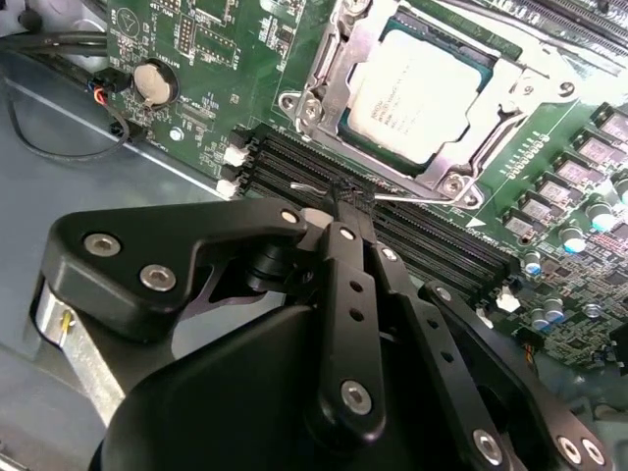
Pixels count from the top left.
Operator: Is it the cpu cover located at (328,70) or the coin battery located at (155,84) that's closer to the camera?
Robot: the cpu cover
Operator: Is it point (76,355) or point (273,21) that's closer to the camera?
Robot: point (76,355)
Operator: Is it point (118,262) or point (43,223) that's closer to the camera?
Robot: point (118,262)
Operator: Is it point (334,365) or point (160,26) that's closer to the camera?
Robot: point (334,365)
Operator: Using depth, how far is the coin battery located at (155,84) from the cpu cover located at (328,70)? In mm, please. No need to be exact.
Robot: approx. 89 mm
Operator: what depth is point (168,316) at
In mm, please. No need to be exact.
Robot: approx. 69 mm
